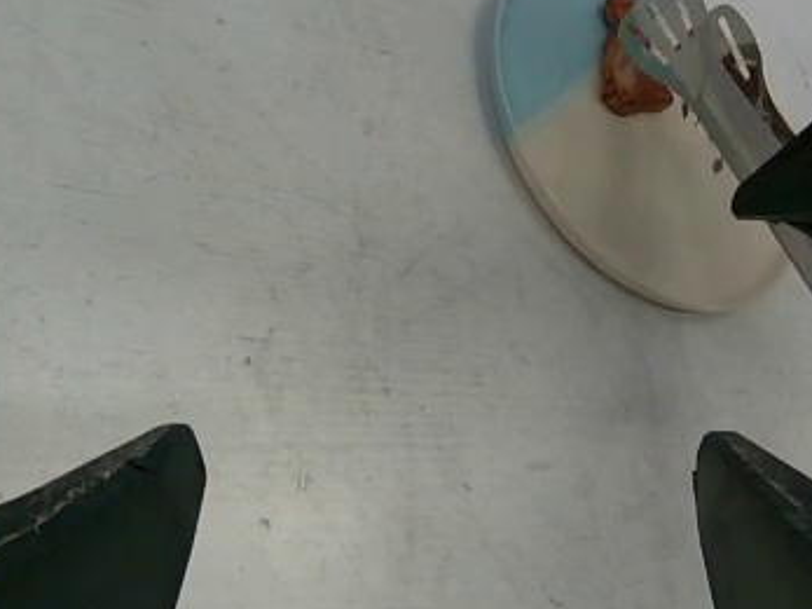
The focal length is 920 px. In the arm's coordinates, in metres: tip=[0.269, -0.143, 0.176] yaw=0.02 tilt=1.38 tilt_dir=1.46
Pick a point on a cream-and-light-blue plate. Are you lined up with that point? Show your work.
Cream-and-light-blue plate: pixel (637, 190)
Where the gripper would land if lowered vertically: (144, 598)
Error right in the image ≈ 0.199 m
Error up in the image ≈ 0.216 m
Image right, in the arm's axes = (cos(yaw), sin(yaw)) = (cos(0.02), sin(0.02)) = (1.000, 0.020)
Image up, in the arm's axes = (-sin(yaw), cos(yaw)) = (-0.020, 1.000)
Move = error right × image right + error up × image up = 0.199 × (1.000, 0.020) + 0.216 × (-0.020, 1.000) = (0.195, 0.220) m
Target = tip + move = (0.269, -0.143) + (0.195, 0.220) = (0.464, 0.077) m
Length of the move = √(0.195² + 0.220²) = 0.294 m
Lined up (within 0.02 m)? 0.294 ≥ 0.02, so no
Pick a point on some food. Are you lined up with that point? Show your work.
Food: pixel (630, 92)
Where the gripper would land if lowered vertically: (144, 598)
Error right in the image ≈ 0.185 m
Error up in the image ≈ 0.260 m
Image right, in the arm's axes = (cos(yaw), sin(yaw)) = (cos(0.02), sin(0.02)) = (1.000, 0.020)
Image up, in the arm's axes = (-sin(yaw), cos(yaw)) = (-0.020, 1.000)
Move = error right × image right + error up × image up = 0.185 × (1.000, 0.020) + 0.260 × (-0.020, 1.000) = (0.180, 0.264) m
Target = tip + move = (0.269, -0.143) + (0.180, 0.264) = (0.449, 0.121) m
Length of the move = √(0.180² + 0.264²) = 0.320 m
Lined up (within 0.02 m)? 0.320 ≥ 0.02, so no
